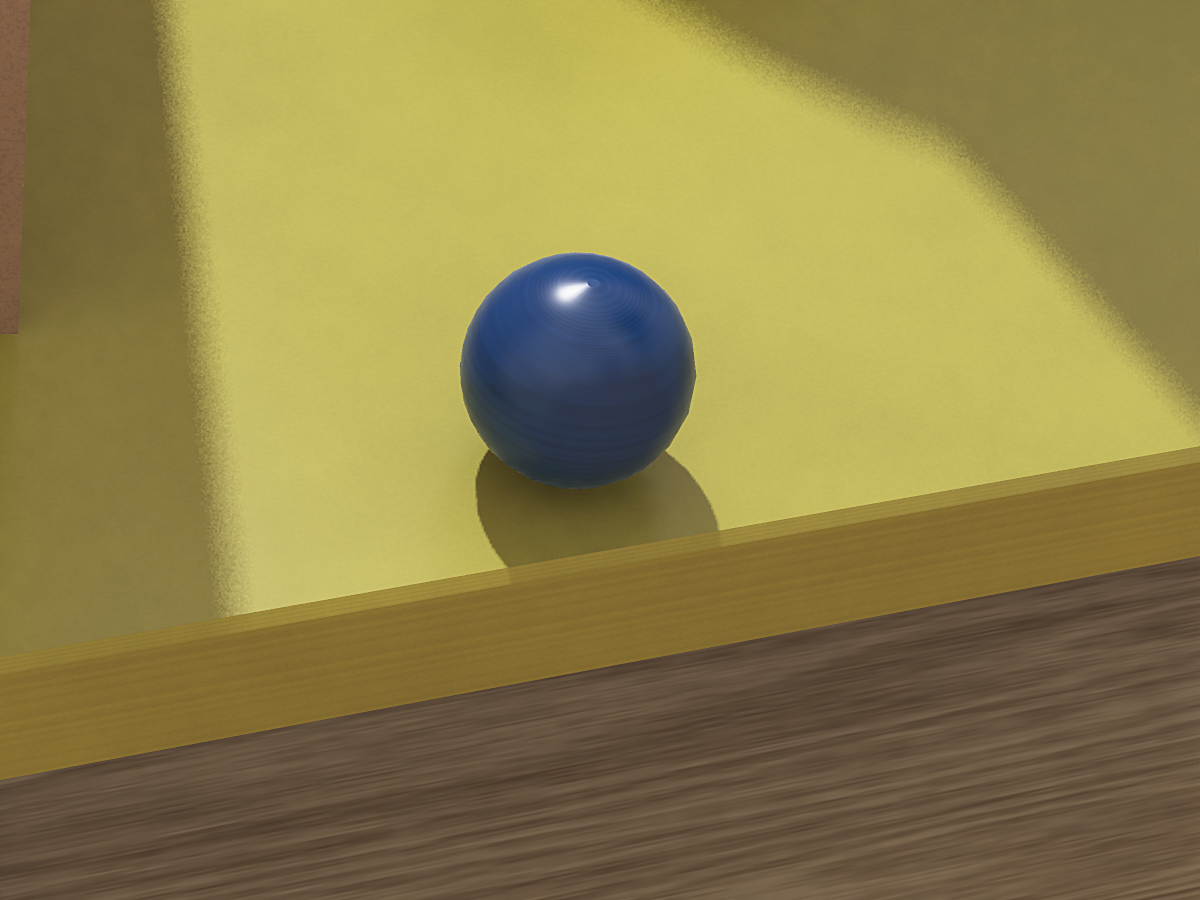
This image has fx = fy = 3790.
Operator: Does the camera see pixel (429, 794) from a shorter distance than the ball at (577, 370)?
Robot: no
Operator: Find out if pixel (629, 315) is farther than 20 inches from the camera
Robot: yes
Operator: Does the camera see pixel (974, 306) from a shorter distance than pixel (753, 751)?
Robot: yes
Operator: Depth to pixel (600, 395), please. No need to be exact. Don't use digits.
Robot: twenty-four inches
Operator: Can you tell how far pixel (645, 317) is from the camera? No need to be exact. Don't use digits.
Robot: twenty-five inches
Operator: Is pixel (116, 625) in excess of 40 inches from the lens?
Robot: no
